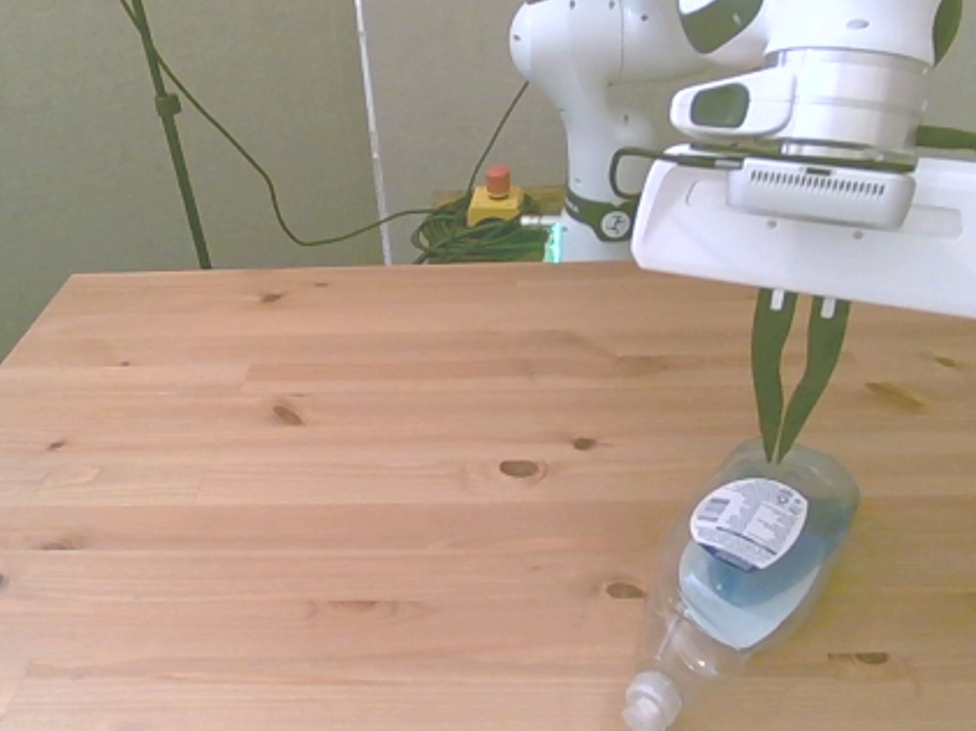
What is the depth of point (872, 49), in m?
0.461
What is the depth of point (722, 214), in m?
0.523
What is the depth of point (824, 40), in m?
0.470
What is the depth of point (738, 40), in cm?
54.2
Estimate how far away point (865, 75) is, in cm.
46.3
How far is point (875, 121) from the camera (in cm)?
46.7
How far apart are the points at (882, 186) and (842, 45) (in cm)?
7.9
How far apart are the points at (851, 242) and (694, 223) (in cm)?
8.6
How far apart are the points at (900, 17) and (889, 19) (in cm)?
0.6
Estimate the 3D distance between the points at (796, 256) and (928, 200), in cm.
7.2
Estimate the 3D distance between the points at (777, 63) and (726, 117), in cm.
3.8
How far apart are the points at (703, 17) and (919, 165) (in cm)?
15.5
